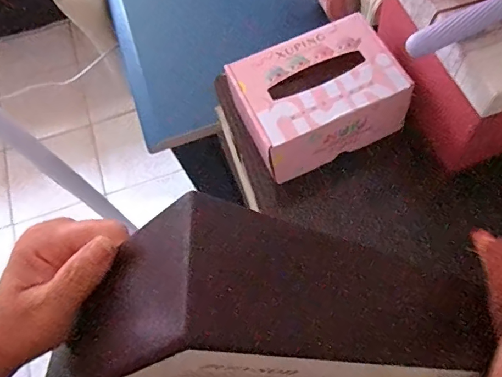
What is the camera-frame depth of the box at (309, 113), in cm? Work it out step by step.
Edge pixels: (246, 128), (397, 61)
Physical span across the view: about 20.0 cm
Span in pixels = sqrt((397 - 246)^2 + (128 - 61)^2) = 165 px
Focal length: about 440 px
Distance from the camera = focal length * physical span / span in pixels = 440 * 20.0 / 165 = 53.3 cm
